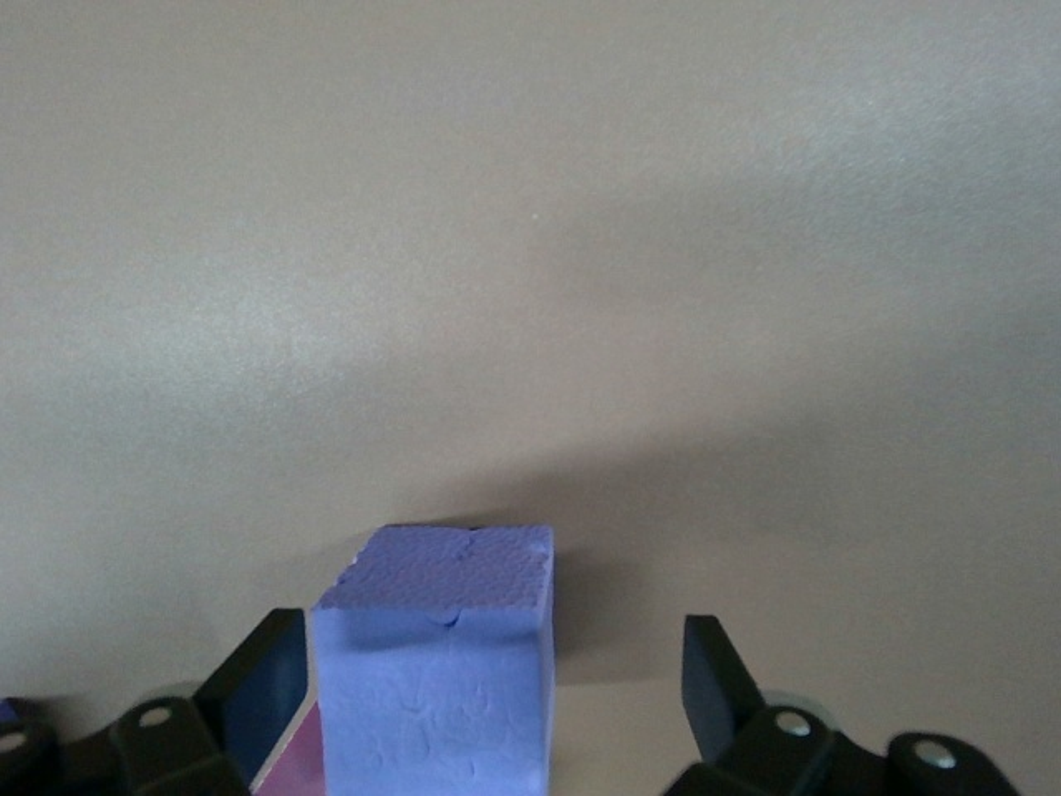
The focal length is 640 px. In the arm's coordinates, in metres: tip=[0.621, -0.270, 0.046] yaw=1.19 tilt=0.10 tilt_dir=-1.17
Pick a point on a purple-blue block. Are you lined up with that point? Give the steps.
Purple-blue block: pixel (433, 634)
Where the gripper would land: (495, 648)
Error right in the picture ≈ -0.014 m
Error up in the picture ≈ 0.006 m
Picture right, in the arm's axes = (cos(yaw), sin(yaw)) = (cos(1.19), sin(1.19)) = (0.372, 0.928)
Picture up, in the arm's axes = (-sin(yaw), cos(yaw)) = (-0.928, 0.372)
Move = error right × picture right + error up × picture up = -0.014 × (0.372, 0.928) + 0.006 × (-0.928, 0.372) = (-0.011, -0.011) m
Target = tip + move = (0.621, -0.270) + (-0.011, -0.011) = (0.610, -0.281) m
Length of the move = √((-0.011)² + (-0.011)²) = 0.016 m
Lined up (within 0.02 m)? 0.016 < 0.02, so yes
